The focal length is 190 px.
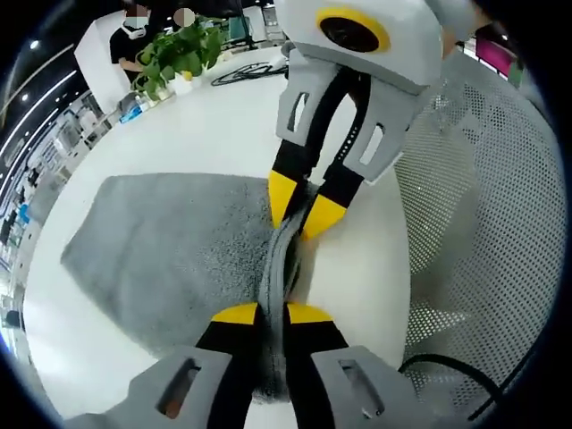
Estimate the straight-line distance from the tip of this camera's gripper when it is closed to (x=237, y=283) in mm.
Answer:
28

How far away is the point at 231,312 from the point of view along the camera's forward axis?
93 millimetres

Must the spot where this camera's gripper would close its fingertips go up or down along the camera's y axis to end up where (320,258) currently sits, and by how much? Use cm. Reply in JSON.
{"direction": "up", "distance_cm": 2.0}

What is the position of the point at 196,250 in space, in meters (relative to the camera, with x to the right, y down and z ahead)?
(-0.068, 0.027, 0.143)

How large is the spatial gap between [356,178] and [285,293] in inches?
3.48

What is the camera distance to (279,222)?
14.5 cm

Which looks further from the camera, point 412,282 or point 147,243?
point 147,243

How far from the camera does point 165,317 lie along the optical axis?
0.112 metres

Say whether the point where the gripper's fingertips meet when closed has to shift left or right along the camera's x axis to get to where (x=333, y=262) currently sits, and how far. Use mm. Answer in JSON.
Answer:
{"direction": "right", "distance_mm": 43}

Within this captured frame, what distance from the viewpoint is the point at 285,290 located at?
0.404ft

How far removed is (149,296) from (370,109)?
21.0cm

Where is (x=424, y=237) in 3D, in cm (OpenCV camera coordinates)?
(12.7, 1.7, 13.0)

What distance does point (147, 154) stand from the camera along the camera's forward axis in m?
0.286

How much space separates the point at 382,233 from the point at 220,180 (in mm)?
159

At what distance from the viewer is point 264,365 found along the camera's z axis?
0.087m

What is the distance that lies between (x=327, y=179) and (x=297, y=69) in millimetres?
76

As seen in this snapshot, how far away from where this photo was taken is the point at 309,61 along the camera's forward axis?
0.282ft

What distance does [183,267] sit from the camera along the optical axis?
0.136 meters

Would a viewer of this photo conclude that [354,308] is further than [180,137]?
No

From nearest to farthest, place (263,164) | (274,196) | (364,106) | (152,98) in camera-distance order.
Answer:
(364,106)
(274,196)
(263,164)
(152,98)

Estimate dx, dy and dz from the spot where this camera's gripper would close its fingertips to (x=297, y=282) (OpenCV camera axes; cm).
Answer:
(1.5, -0.4, 0.6)

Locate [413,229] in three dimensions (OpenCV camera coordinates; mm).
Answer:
(119, 10, 138)

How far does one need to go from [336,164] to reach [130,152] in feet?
1.488

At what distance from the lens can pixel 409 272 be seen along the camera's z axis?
0.391 ft

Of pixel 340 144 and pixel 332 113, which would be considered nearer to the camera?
pixel 332 113

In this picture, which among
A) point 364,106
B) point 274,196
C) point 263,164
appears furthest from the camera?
point 263,164

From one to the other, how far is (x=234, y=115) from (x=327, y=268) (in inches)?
11.61
